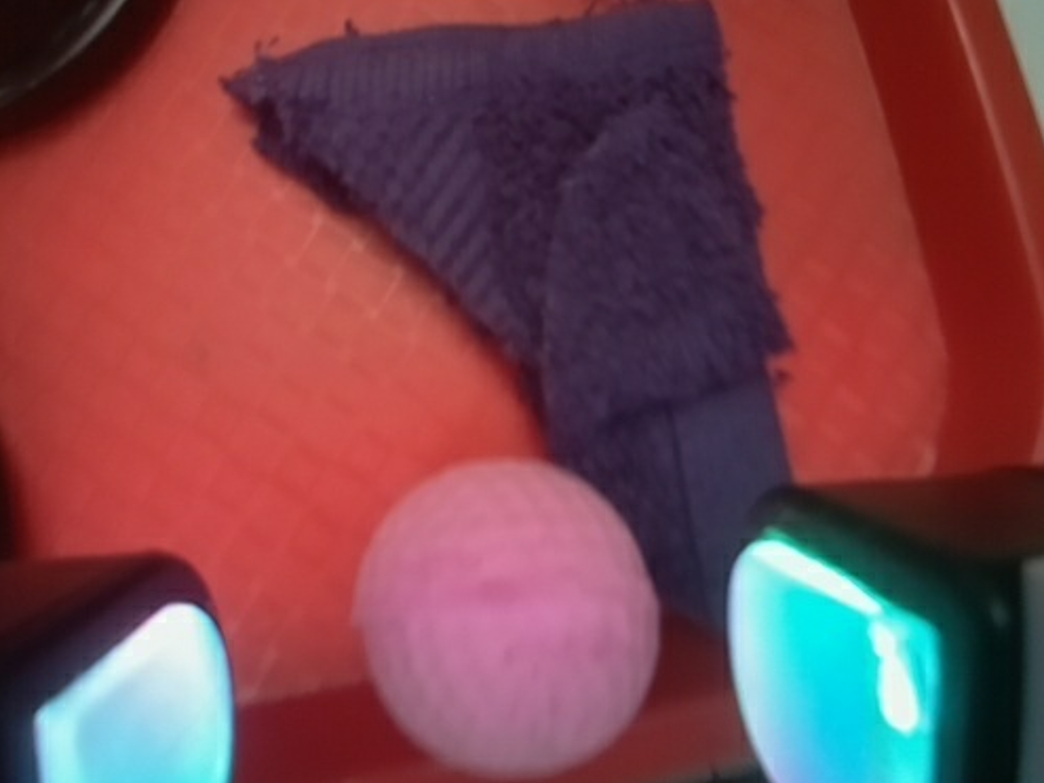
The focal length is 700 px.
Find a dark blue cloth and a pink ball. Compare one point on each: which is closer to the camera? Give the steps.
Dark blue cloth: at (585, 252), depth: about 10.3 cm
Pink ball: at (511, 617), depth: about 7.9 cm
Depths: 7.9 < 10.3
Closer to the camera: pink ball
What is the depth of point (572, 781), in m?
0.095
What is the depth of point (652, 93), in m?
0.105
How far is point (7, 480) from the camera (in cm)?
11.1
